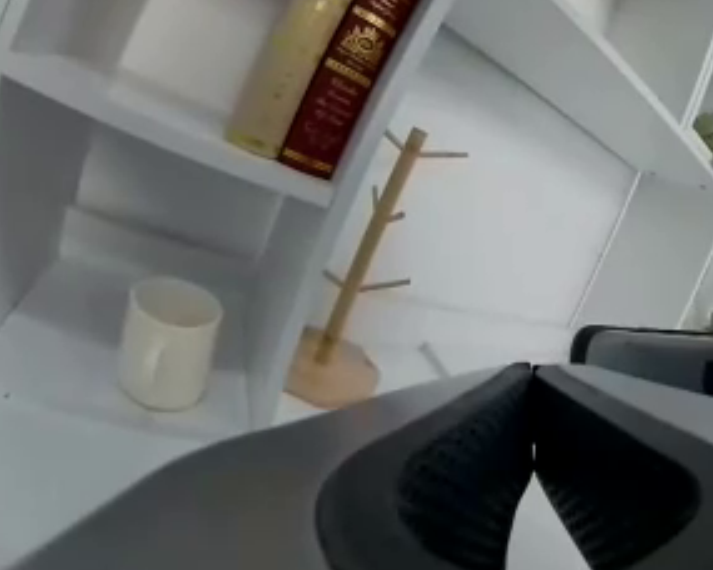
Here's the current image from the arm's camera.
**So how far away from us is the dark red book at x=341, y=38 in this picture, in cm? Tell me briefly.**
I'd estimate 27.2 cm.

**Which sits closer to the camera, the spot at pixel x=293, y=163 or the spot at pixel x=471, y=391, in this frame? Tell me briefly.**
The spot at pixel x=471, y=391 is in front.

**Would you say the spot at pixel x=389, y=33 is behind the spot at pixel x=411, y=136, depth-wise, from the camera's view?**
no

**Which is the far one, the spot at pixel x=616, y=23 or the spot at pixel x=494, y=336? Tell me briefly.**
That's the spot at pixel x=494, y=336.

